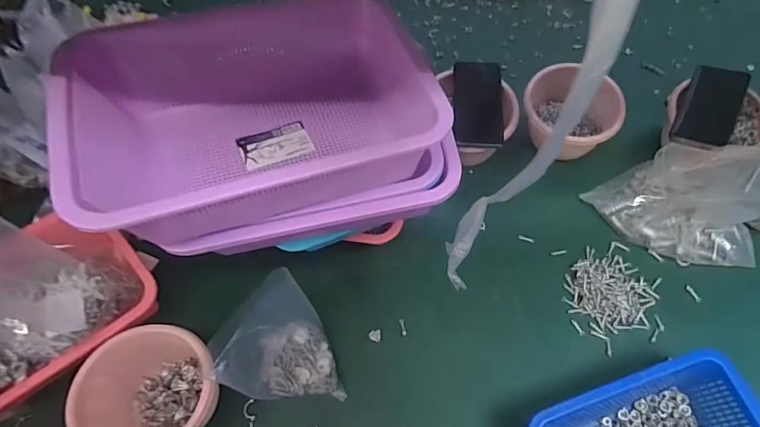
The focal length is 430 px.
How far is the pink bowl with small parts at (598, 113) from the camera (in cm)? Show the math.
Edge pixels: (523, 110), (626, 110)
Physical size ~ 16.6 cm
Size in pixels = 626 - 523 = 103 px
Depth = focal length * physical size / size in pixels = 430 * 16.6 / 103 = 69.3 cm
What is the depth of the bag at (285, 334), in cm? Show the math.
Edge pixels: (207, 346), (330, 346)
Physical size ~ 14.7 cm
Size in pixels = 330 - 207 = 123 px
Depth = focal length * physical size / size in pixels = 430 * 14.7 / 123 = 51.4 cm
